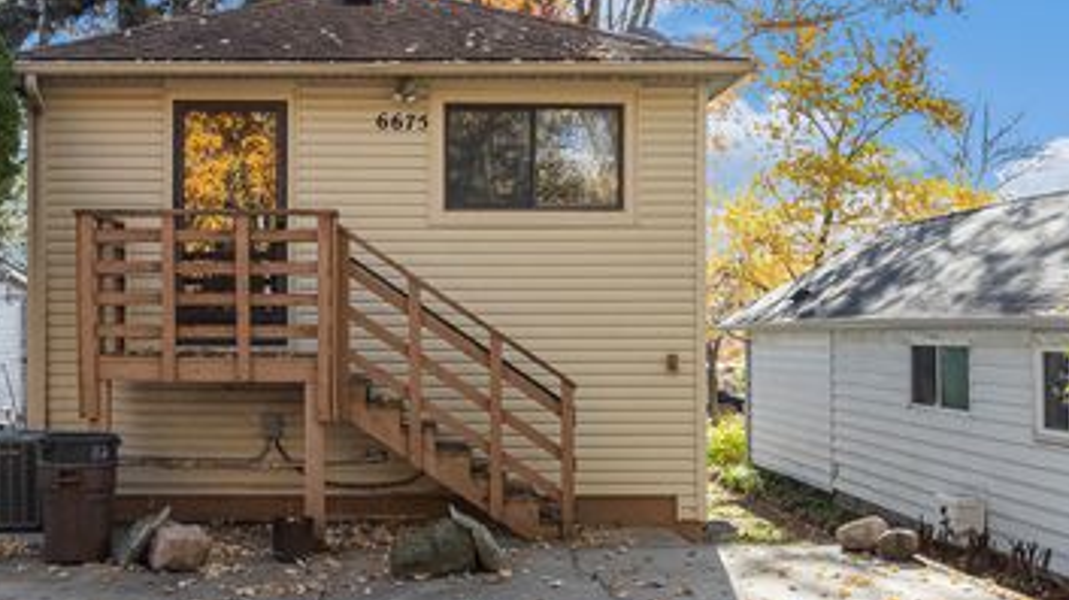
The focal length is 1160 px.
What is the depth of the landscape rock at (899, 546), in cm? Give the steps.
Opposite edges: (875, 545), (919, 545)
Real size ≈ 33.8 cm
Size in pixels = 919 − 875 = 44 px
Distance = focal length × real size / size in pixels = 1160 × 33.8 / 44 = 891.1 cm
